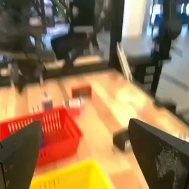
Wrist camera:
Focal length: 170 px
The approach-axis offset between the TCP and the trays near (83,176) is 0.12 m.
